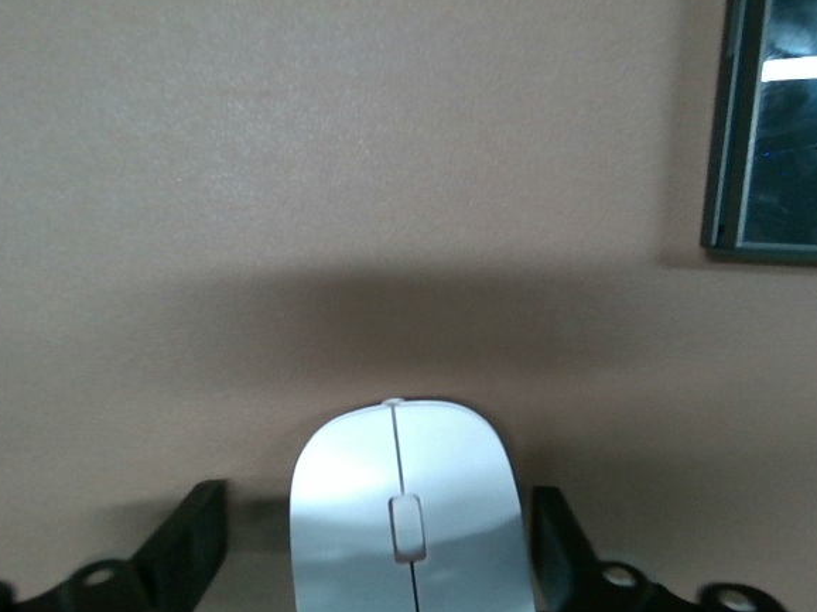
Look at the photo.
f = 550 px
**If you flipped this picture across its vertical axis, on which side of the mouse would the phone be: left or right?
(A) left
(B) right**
(A)

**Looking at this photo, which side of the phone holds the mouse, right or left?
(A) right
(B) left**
(B)

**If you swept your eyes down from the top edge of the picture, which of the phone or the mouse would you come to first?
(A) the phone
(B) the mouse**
(A)

